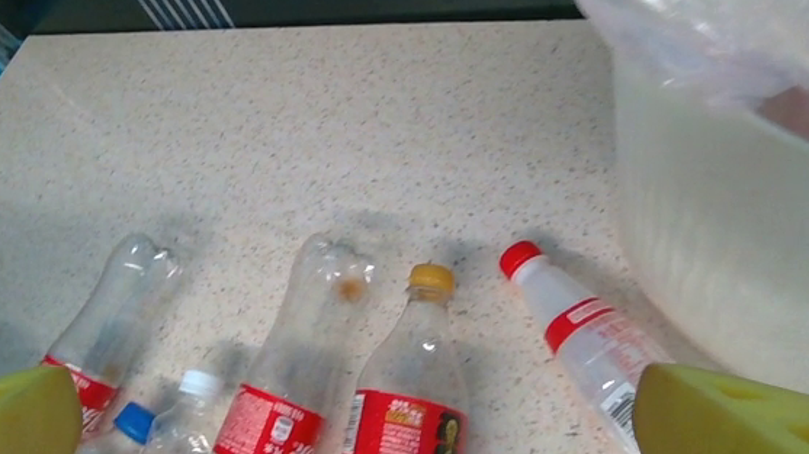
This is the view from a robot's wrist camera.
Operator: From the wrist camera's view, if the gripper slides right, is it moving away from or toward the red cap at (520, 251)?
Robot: Toward
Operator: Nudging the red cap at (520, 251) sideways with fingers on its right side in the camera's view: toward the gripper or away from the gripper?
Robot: Toward the gripper
